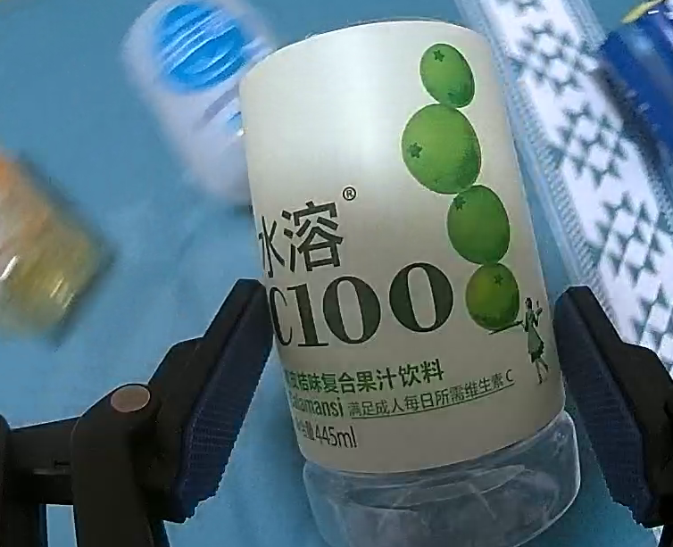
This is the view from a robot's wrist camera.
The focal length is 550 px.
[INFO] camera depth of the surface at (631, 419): 7.5 centimeters
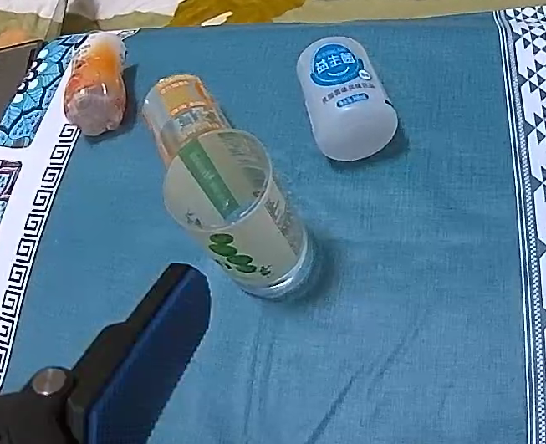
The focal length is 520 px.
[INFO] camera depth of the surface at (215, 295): 36.5 centimeters
